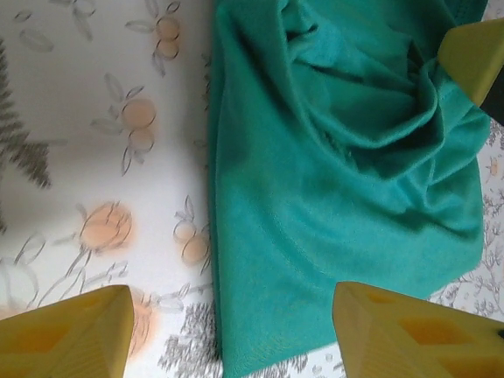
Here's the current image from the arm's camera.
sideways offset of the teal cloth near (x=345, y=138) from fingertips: 4.5 cm to the right.
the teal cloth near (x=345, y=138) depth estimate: 13.5 cm.
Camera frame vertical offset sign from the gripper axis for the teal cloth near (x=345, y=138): Up.
